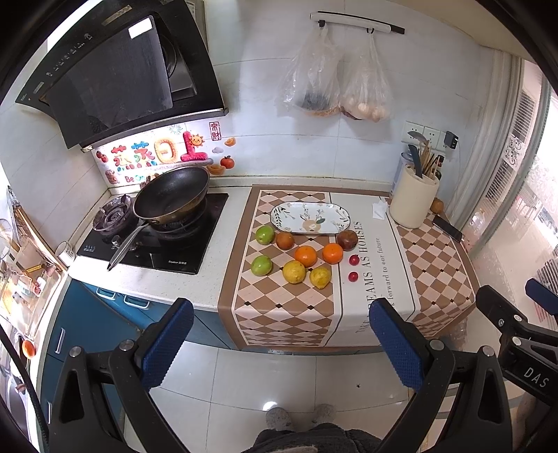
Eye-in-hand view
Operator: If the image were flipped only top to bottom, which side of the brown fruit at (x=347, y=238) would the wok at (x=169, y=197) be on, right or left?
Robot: left
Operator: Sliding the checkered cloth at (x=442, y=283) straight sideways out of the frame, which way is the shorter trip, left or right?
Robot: right
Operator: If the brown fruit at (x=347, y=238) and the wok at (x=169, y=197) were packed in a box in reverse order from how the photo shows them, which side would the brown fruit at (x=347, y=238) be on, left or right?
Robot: left
